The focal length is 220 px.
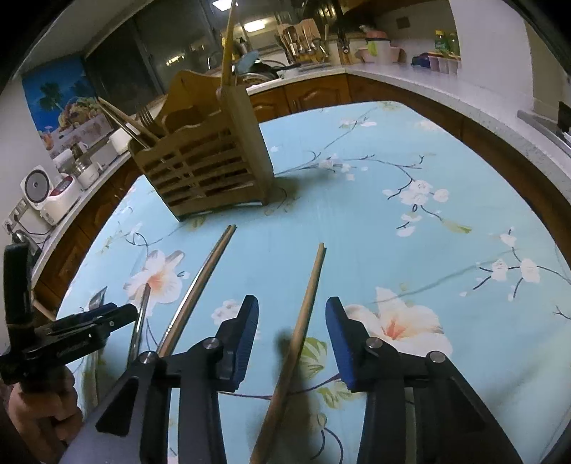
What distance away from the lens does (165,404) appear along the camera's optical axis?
0.162 feet

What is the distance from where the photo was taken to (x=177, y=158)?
212mm

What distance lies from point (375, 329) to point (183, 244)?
9.00 inches

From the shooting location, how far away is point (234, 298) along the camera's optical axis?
17.4 centimetres

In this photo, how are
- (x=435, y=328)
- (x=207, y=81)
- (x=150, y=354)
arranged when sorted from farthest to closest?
1. (x=207, y=81)
2. (x=435, y=328)
3. (x=150, y=354)

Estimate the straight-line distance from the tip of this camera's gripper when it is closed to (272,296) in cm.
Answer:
4.0

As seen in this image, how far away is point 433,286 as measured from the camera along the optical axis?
0.129 m

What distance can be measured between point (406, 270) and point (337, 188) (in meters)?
0.123

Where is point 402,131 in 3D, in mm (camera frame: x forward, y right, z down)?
(293, 183, -183)

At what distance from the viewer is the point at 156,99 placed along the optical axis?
141.4 centimetres

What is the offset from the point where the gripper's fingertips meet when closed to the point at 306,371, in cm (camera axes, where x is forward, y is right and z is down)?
(-0.8, 0.9, 4.3)

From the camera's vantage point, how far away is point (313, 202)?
0.227 meters

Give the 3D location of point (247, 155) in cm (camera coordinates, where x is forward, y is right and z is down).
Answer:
(21.0, -4.4, -9.0)

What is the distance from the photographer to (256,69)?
0.990 metres

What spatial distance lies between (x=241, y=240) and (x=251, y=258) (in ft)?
0.103

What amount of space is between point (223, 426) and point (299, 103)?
4.372 feet

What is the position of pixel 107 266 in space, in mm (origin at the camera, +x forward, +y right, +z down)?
(284, -317, 40)

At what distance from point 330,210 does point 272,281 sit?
3.53 inches

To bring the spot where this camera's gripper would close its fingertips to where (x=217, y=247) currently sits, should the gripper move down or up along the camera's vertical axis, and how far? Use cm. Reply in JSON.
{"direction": "up", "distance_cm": 3.2}

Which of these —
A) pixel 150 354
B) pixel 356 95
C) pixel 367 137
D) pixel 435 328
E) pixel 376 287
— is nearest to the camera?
pixel 150 354

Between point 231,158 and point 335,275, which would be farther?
point 231,158

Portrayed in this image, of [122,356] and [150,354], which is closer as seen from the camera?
[150,354]

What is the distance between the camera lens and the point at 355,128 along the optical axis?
13.22 inches

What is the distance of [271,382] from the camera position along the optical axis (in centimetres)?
12.1

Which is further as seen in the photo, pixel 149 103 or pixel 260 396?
pixel 149 103

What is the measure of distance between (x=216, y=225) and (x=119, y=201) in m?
1.250

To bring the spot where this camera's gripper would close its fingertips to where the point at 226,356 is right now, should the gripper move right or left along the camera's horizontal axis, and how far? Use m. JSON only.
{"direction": "left", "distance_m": 0.023}
